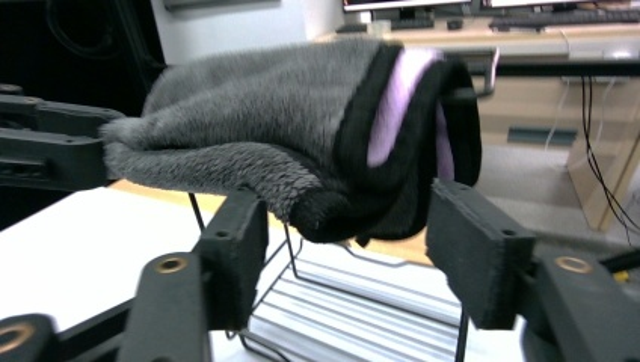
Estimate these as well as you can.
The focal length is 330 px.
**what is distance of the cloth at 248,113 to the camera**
approximately 140 mm

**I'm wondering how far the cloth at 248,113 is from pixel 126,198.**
approximately 606 mm

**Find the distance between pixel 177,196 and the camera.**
approximately 619 mm

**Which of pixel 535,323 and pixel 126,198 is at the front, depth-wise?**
pixel 535,323

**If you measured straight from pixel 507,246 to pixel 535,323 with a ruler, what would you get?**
approximately 16 mm

